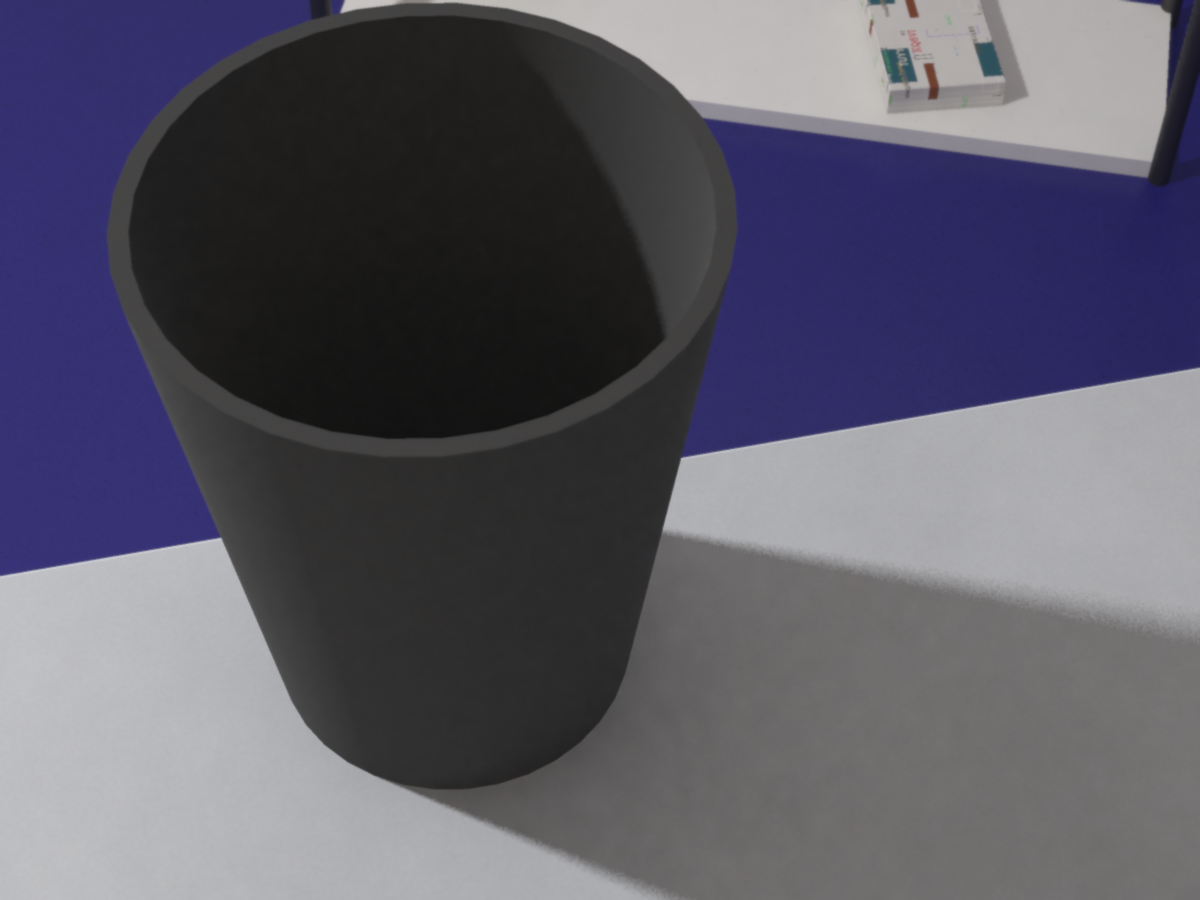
The cup seen at (432, 307) and the spot at pixel (303, 885) sit about 0.100m from each other.
The distance separating the spot at pixel (257, 93) and the spot at pixel (335, 173) is roughly 0.023m.
The straight-line distance between the spot at pixel (615, 269) and the spot at pixel (188, 450) is 0.079m.
As the crow flies, the spot at pixel (123, 229) to the spot at pixel (571, 676) is 0.103m.
Judging by eye, the cup seen at (432, 307) is 0.400m from the camera.
The spot at pixel (303, 885) sits 0.388m from the camera.
The image puts the spot at pixel (123, 229) at a depth of 0.330m.
Along the camera's viewing axis, the spot at pixel (571, 676) is 0.377m out.
